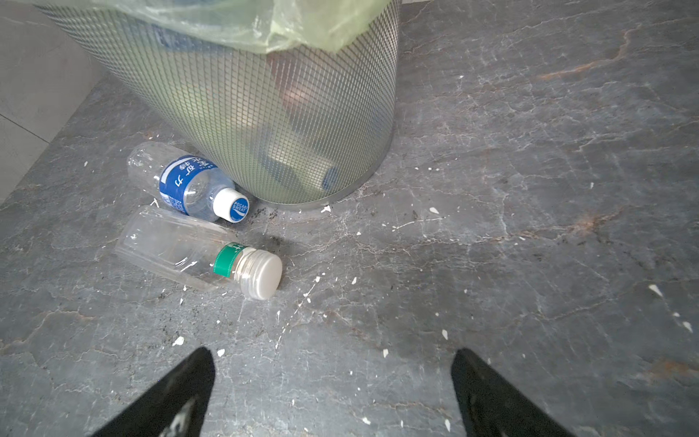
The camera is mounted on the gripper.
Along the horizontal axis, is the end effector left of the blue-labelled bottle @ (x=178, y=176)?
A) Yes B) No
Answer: B) No
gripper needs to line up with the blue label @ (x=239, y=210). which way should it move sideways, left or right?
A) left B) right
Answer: A) left
